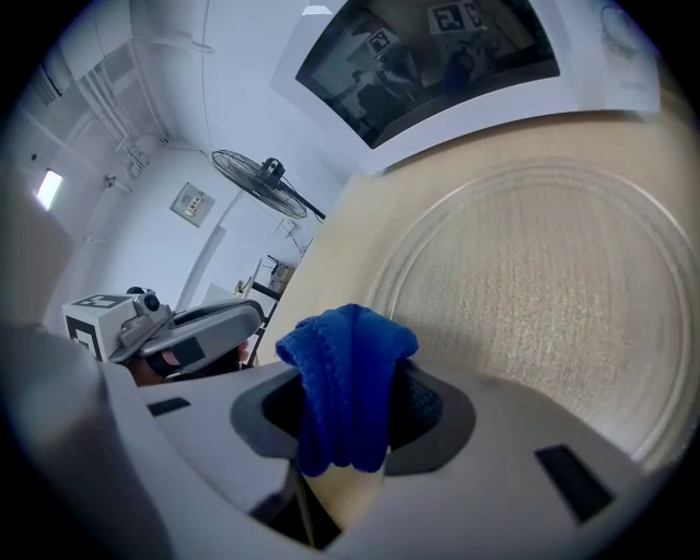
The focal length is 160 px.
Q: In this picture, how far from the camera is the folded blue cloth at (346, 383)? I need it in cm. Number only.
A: 7.5
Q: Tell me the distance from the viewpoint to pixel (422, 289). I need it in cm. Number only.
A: 12.3
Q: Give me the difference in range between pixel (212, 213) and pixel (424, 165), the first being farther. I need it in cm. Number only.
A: 166.8
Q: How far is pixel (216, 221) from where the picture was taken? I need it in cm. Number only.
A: 191.3
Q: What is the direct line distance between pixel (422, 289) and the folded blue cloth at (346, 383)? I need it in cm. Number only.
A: 8.7
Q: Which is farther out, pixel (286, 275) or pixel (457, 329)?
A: pixel (286, 275)
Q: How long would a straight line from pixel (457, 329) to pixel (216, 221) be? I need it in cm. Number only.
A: 282.2
